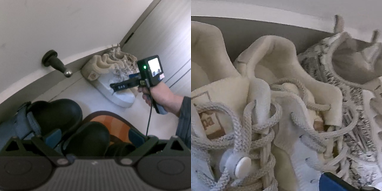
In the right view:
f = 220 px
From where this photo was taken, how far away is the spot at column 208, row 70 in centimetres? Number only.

14.9

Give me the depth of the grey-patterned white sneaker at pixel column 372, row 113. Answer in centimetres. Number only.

24.0

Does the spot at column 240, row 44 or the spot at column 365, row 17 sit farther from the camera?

spot at column 365, row 17

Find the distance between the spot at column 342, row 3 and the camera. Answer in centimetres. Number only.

29.3

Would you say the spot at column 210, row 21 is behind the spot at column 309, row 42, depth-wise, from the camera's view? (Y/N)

N.

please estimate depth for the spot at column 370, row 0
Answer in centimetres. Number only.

31.1

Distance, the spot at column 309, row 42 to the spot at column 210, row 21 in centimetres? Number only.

14.7

